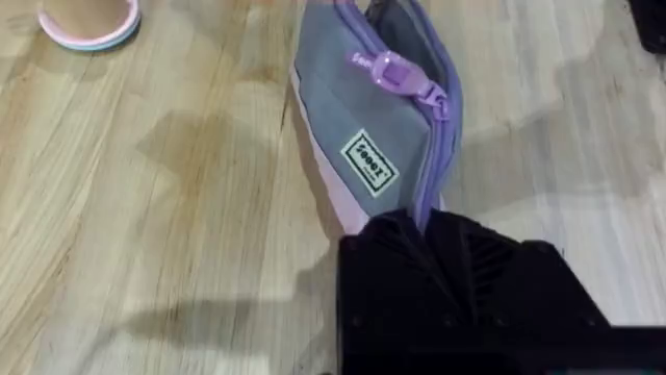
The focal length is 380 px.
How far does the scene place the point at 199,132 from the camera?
1.034 ft

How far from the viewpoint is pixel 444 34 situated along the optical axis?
38.7cm

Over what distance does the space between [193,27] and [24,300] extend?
258 mm

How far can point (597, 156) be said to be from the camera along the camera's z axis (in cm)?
35.6

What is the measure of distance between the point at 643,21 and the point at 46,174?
60.8cm

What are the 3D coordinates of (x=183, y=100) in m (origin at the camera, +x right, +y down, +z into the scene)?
(-0.125, -0.078, 0.324)

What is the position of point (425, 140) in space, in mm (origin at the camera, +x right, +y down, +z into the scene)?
(46, -25, 185)

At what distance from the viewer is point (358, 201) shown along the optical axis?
20.9cm

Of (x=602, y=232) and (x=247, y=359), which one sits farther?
(x=602, y=232)

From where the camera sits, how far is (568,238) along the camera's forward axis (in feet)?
1.06

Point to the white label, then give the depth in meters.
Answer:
(369, 160), 0.202 meters

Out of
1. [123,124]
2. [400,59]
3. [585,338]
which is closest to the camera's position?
[585,338]

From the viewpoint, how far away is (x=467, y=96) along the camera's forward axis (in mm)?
363

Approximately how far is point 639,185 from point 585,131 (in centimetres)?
6.8

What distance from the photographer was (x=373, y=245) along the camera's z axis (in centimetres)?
16.2

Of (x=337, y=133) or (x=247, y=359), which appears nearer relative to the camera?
(x=337, y=133)

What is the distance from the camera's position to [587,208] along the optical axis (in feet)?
1.10

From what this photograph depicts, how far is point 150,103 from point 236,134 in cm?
7.8
